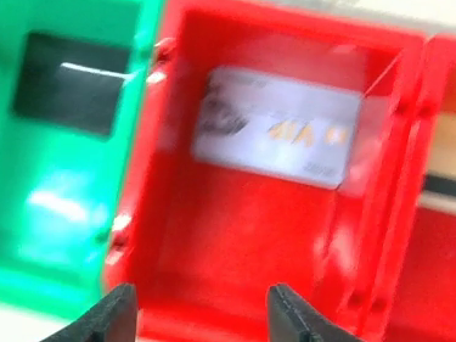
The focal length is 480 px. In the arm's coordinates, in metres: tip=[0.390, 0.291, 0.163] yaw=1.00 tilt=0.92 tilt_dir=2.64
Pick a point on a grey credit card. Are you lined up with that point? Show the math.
Grey credit card: at (265, 124)
Going straight down, the gripper lands at: (227, 275)
Gap right in the picture ~ 0.024 m
Gap up in the picture ~ 0.092 m
Picture right, in the arm's axes = (cos(yaw), sin(yaw)) = (cos(1.00), sin(1.00)) = (0.540, 0.841)
Picture up, in the arm's axes = (-sin(yaw), cos(yaw)) = (-0.841, 0.540)
Move = gap right * picture right + gap up * picture up = 0.024 * (0.540, 0.841) + 0.092 * (-0.841, 0.540) = (-0.064, 0.070) m
Target = tip + move = (0.390, 0.291) + (-0.064, 0.070) = (0.326, 0.361) m
Distance to move = sqrt((-0.064)**2 + 0.070**2) = 0.095 m
Lined up (within 0.02 m)? 0.095 >= 0.02, so no
